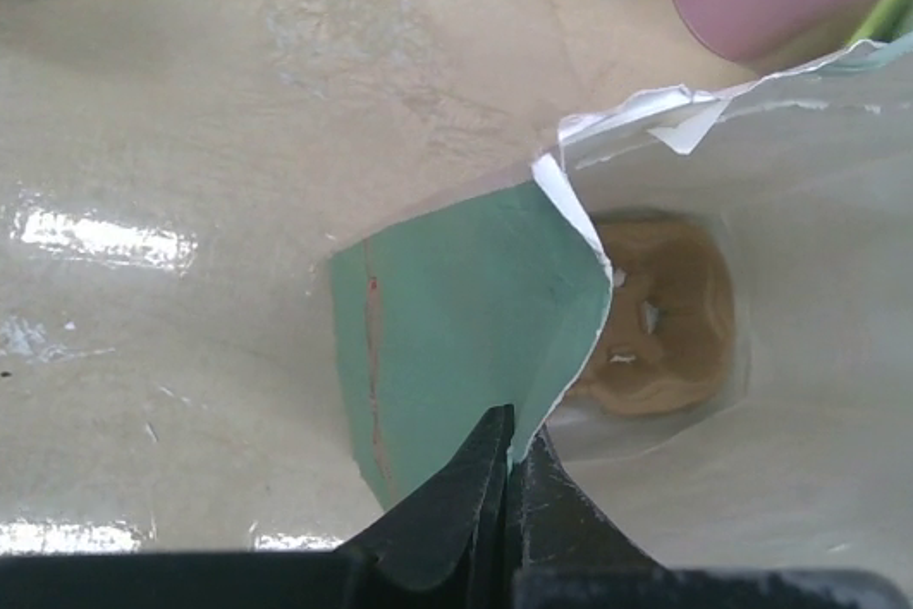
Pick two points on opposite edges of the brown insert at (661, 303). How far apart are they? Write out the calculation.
True size ≈ 10.8 cm
Edges: (647, 415), (674, 214)
Size in pixels = √((674 − 647)² + (415 − 214)²) = 203 px
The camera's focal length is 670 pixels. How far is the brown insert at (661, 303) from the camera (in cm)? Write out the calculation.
Distance from the camera = focal length × true size / size in pixels = 670 × 10.8 / 203 = 35.6 cm
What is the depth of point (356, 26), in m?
0.357
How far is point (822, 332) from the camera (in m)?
0.312
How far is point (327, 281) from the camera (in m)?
0.343
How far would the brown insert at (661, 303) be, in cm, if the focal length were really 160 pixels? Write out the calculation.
Distance from the camera = focal length × true size / size in pixels = 160 × 10.8 / 203 = 8.5 cm
